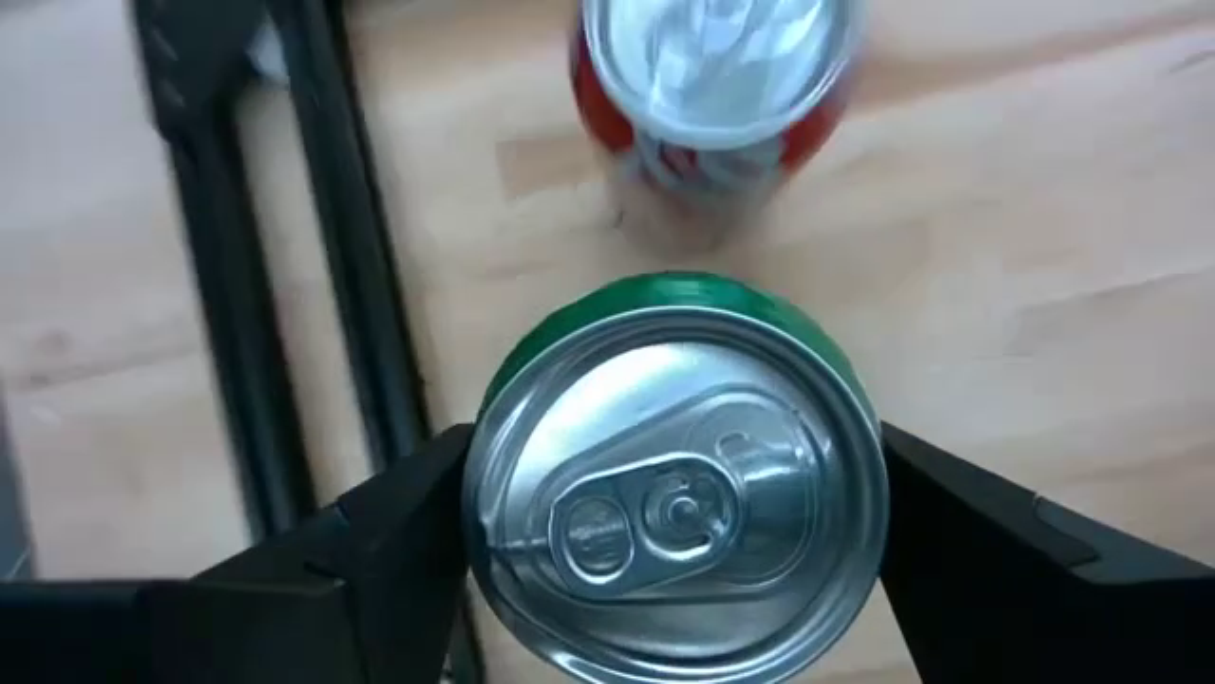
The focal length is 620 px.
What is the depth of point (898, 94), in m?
0.237
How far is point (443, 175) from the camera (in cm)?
25.2
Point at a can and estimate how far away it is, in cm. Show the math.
Position in the image: (676, 496)
Endpoints: (466, 478), (885, 478)
Span in pixels = 885 − 466 = 419 px
True span ≈ 5.8 cm
Depth = focal length × true span / span in pixels = 620 × 5.8 / 419 = 8.6 cm
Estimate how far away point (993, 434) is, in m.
0.233
